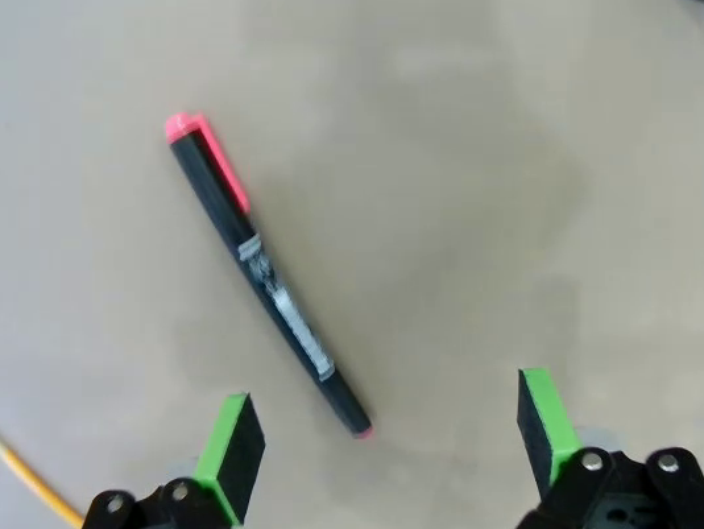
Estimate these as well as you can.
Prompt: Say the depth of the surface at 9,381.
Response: Maybe 200 millimeters.

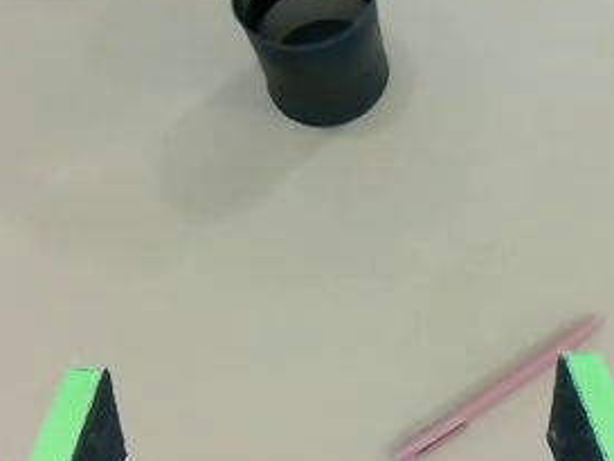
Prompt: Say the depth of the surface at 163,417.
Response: Maybe 477 millimeters.

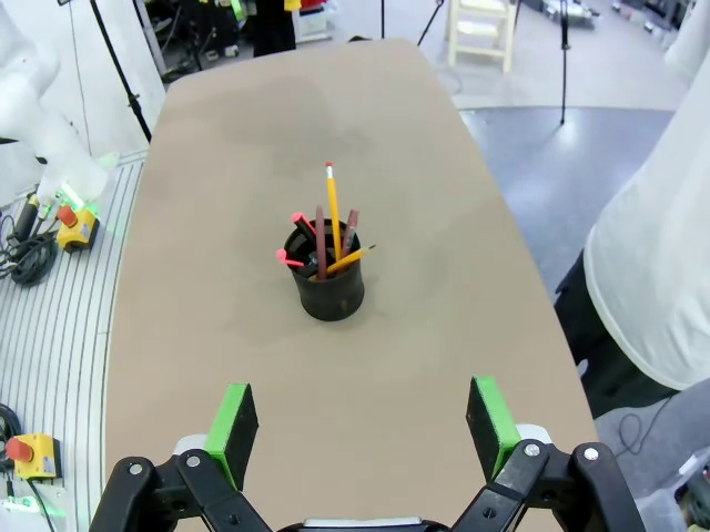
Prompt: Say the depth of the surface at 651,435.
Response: Maybe 1132 millimeters.

